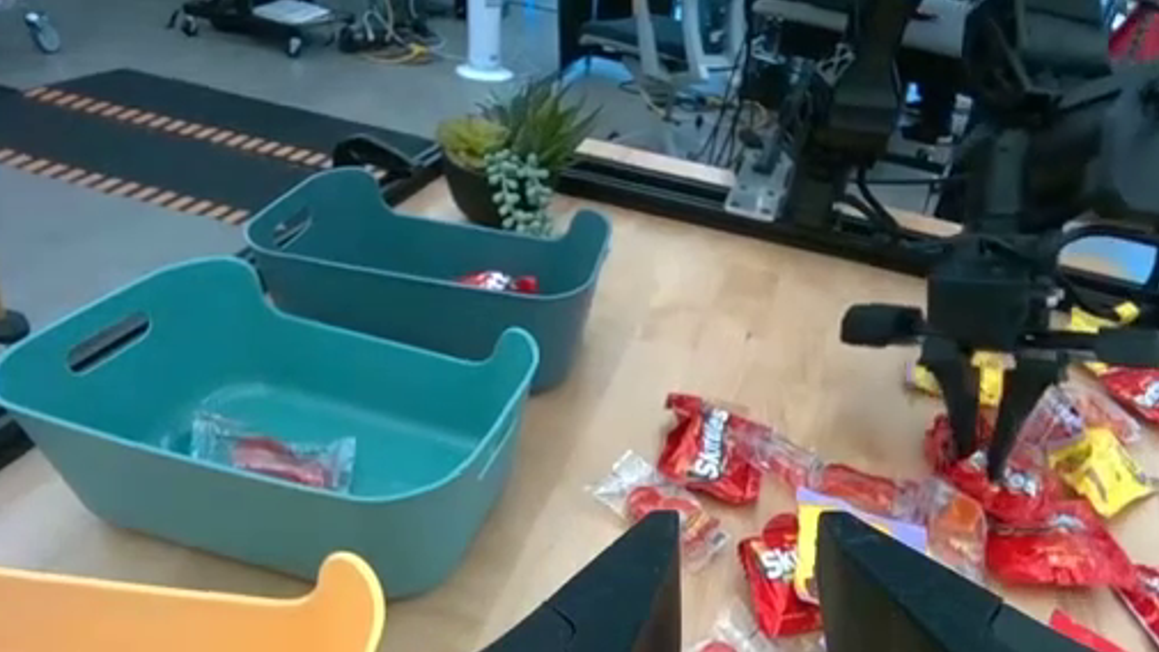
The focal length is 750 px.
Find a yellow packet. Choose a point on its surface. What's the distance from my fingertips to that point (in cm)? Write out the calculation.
Where the fingertips would meet: pixel (761, 546), depth ≈ 11.0 cm
Yellow packet: pixel (1095, 467), depth ≈ 48.7 cm
Forward = object depth − fingertip depth = 48.7 − 11.0 = 37.7 cm
Right of the fingertips ≈ 25.6 cm
Down from the fingertips ≈ 1.4 cm
Total distance = √(forward² + right² + down²) = √(37.7² + 25.6² + 1.4²) = 45.6 cm
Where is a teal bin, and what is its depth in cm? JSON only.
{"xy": [177, 347], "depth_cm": 38.7}
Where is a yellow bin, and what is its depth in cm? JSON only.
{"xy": [56, 634], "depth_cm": 27.0}
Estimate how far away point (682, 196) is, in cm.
74.9
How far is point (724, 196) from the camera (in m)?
0.76
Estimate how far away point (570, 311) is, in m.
0.44
